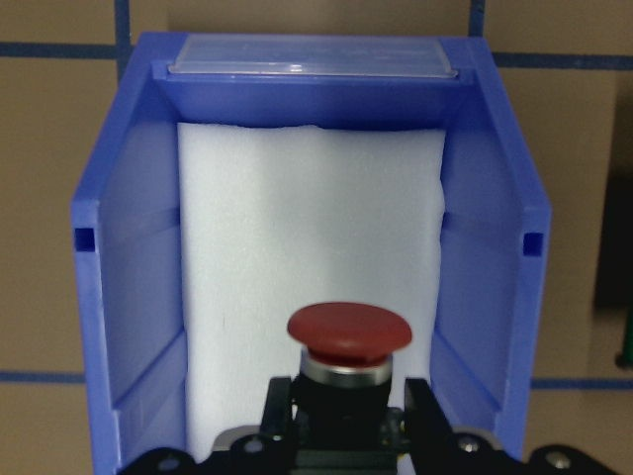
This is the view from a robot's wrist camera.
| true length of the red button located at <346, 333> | 4.0 cm |
